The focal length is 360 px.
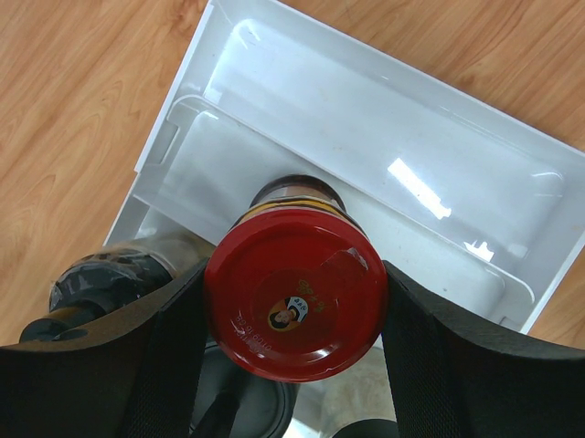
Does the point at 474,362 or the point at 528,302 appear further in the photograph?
the point at 528,302

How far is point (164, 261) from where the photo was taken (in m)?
0.192

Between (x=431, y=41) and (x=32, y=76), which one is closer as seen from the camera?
(x=431, y=41)

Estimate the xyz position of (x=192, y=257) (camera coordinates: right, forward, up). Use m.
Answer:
(-0.068, 0.228, -0.023)

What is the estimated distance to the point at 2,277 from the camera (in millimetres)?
302

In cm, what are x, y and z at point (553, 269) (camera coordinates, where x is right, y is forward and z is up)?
(15.6, 21.5, -2.9)

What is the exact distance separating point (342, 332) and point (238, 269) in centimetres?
4.1

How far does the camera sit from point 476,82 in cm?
24.6

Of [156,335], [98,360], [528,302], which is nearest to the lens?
[98,360]

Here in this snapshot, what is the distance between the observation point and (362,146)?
25.6cm

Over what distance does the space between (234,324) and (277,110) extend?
0.182m

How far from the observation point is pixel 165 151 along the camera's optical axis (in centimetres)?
25.4

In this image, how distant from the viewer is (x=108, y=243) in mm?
248

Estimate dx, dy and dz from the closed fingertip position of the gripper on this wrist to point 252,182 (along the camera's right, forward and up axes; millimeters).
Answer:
(-33, 117, 49)

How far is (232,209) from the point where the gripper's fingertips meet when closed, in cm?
13.3

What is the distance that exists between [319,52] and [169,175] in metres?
0.143

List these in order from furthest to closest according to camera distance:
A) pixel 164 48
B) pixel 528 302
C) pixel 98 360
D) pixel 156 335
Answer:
pixel 164 48 > pixel 528 302 > pixel 156 335 > pixel 98 360

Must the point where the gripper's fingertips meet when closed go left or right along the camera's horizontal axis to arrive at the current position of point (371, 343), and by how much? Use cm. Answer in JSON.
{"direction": "right", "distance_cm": 2.6}

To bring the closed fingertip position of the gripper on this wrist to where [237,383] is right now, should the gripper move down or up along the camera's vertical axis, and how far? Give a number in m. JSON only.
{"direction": "down", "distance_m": 0.053}

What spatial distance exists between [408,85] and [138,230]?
22.4 centimetres

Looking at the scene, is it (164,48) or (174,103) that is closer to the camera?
(174,103)

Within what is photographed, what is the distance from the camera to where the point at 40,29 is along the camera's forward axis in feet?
0.908

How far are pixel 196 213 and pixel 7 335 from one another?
20.6cm

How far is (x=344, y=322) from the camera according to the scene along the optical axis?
4.72 inches

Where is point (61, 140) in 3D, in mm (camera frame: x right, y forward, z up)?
(-191, 284, 65)

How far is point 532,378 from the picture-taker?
0.166ft
